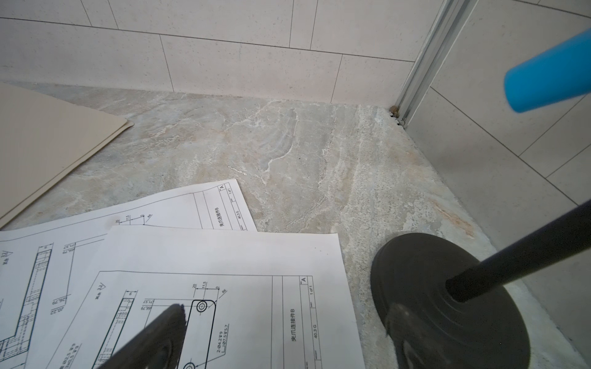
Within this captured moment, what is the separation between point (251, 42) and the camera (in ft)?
1.16

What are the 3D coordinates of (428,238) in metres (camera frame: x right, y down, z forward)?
(0.138, 0.039, 0.201)

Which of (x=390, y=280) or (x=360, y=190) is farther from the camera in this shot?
(x=360, y=190)

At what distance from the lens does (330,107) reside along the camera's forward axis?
393mm

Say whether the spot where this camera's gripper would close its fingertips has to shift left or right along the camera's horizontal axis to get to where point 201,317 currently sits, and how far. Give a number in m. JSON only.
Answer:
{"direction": "left", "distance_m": 0.061}

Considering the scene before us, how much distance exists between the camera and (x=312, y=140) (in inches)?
12.33

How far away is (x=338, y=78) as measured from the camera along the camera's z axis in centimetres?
40.9

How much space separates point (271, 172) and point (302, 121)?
0.431ft

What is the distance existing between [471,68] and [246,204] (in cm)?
34.8

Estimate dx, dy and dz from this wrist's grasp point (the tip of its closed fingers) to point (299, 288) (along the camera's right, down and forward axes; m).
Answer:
(0.012, 0.022, 0.077)

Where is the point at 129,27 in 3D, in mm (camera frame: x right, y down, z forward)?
(-245, -246, 324)

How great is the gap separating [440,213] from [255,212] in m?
0.22

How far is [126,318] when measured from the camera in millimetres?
147

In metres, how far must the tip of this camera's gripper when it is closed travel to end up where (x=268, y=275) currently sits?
0.08

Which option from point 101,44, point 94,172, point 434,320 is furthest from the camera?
point 101,44

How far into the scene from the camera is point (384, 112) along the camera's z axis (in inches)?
15.92

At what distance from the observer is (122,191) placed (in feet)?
0.72

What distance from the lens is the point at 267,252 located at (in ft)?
0.62

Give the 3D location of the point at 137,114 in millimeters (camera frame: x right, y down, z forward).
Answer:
(-226, -114, 314)

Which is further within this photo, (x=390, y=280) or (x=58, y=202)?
(x=58, y=202)

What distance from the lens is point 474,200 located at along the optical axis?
272 millimetres

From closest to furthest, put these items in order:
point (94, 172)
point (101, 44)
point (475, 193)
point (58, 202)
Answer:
point (58, 202) < point (94, 172) < point (475, 193) < point (101, 44)

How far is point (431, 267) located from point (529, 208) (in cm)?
15.3

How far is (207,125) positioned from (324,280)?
0.26m

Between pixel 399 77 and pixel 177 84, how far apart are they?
422 mm

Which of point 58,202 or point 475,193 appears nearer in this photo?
point 58,202

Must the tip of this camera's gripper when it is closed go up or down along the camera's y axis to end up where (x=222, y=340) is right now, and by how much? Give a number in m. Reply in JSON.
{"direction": "down", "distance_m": 0.044}
